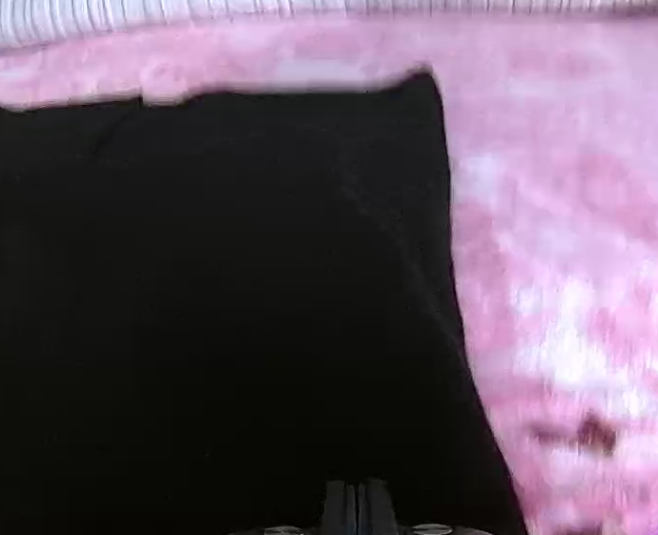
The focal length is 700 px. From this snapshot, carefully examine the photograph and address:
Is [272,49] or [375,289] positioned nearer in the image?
[375,289]

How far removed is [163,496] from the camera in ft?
0.56

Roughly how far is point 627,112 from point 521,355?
33.5 centimetres

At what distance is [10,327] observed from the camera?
0.844ft

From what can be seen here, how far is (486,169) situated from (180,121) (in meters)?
0.21

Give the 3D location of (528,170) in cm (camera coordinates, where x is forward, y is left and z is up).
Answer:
(41.9, -12.0, 6.0)

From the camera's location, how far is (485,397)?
0.777ft

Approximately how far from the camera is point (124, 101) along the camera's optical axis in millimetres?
556

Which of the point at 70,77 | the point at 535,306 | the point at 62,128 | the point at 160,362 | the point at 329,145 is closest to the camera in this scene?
the point at 160,362

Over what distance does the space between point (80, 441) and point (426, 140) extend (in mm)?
297

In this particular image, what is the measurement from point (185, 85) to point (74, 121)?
127 mm

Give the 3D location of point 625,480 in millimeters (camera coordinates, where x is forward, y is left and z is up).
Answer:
(197, -90, -63)

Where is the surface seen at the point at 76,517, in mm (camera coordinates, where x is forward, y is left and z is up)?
(170, 66, -64)

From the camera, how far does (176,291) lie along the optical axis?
26.9 centimetres

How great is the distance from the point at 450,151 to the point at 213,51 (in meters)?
0.35

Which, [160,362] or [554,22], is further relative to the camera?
[554,22]

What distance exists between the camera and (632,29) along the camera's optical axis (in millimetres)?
736

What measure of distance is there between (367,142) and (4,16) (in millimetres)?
621

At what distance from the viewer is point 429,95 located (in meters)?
0.51

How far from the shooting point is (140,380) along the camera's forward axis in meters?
0.23

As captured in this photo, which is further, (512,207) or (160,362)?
(512,207)

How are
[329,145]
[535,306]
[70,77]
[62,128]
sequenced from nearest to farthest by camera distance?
[535,306] < [329,145] < [62,128] < [70,77]

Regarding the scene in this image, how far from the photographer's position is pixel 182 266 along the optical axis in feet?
0.93
